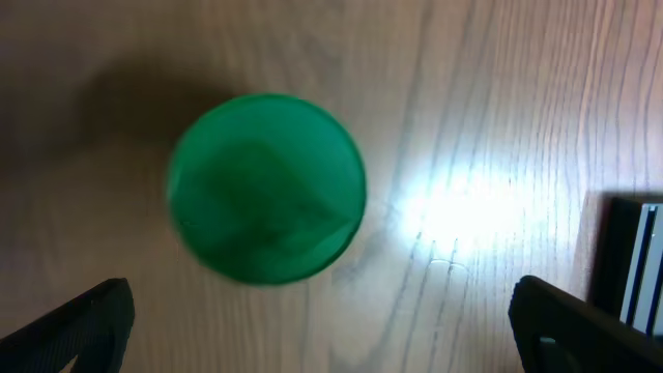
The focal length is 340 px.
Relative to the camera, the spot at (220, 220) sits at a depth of 10.8 cm.
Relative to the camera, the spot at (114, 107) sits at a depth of 17.0 cm.
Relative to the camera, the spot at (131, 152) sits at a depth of 17.5 cm.
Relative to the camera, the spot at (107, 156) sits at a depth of 17.3 cm.
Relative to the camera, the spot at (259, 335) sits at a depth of 20.7 cm.
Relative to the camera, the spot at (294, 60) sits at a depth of 18.3 cm.
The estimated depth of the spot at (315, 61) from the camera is 18.6 cm.
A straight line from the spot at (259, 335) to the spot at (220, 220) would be 12.8 cm long.
